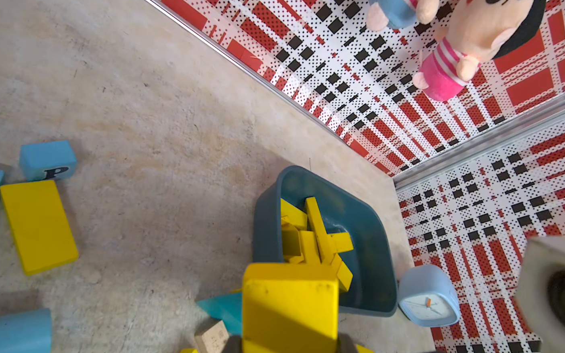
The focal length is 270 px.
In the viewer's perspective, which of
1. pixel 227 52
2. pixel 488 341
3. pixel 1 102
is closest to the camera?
pixel 1 102

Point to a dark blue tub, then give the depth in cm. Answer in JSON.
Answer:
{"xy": [373, 258], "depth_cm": 45.0}

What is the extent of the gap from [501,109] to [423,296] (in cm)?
45.7

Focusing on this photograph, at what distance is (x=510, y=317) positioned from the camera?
1.800 feet

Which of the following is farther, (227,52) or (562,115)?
(562,115)

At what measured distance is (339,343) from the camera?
0.083 meters

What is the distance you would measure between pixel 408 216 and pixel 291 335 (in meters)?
0.807

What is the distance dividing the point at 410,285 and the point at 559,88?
512 millimetres

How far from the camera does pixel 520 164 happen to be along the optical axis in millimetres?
632

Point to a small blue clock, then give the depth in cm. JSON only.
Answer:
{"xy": [430, 304], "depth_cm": 48.4}

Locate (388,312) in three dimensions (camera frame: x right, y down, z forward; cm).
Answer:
(15.2, 18.3, 37.4)

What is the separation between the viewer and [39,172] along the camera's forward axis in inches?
8.03

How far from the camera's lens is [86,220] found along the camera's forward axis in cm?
22.9

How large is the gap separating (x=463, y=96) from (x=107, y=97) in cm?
66.8

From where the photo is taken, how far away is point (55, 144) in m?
0.212

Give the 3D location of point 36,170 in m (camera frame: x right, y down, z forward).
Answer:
(-0.178, -0.004, 0.200)

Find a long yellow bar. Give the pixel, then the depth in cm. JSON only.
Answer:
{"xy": [289, 300], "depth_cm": 7.7}

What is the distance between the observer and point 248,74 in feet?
1.618

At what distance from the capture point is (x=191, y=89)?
0.374 metres

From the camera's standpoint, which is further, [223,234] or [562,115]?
[562,115]
